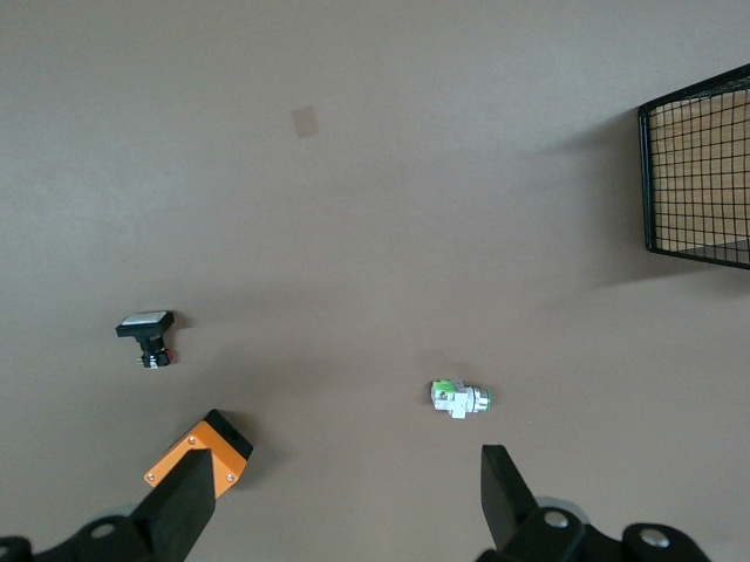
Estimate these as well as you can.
In this wrist-cam shot, is the white cap at 147,331 right of the fingers? Write 1 for yes and 0 for no. 0
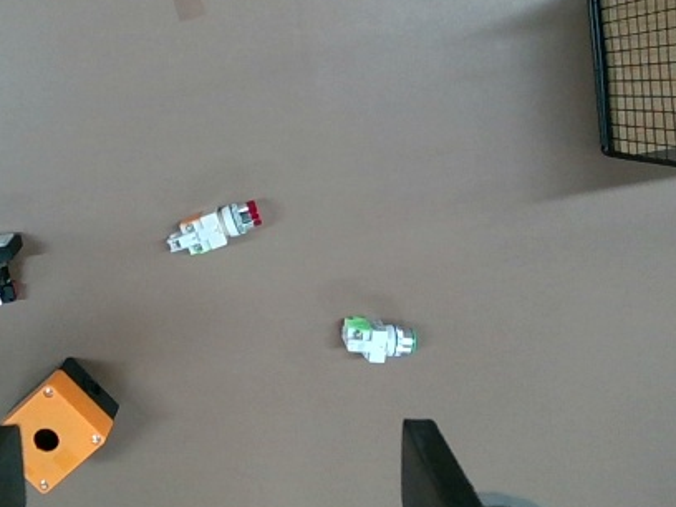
In this wrist-cam shot, is the red button at 214,227 right of the fingers? Write 1 for yes and 0 for no. 0
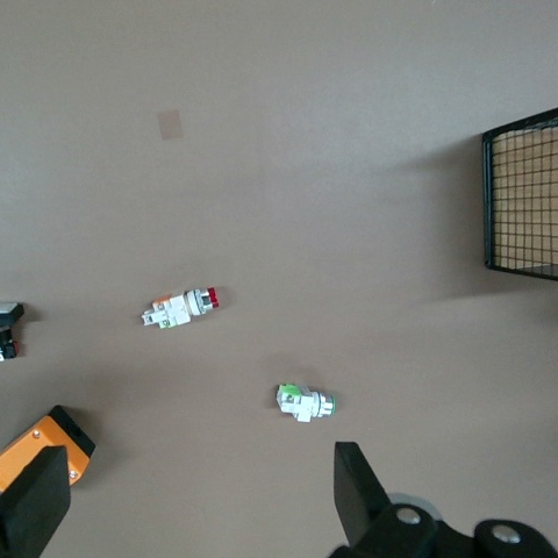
In this wrist-cam shot, is the red button at 184,308 right of the fingers? Write 1 for yes and 0 for no. 0
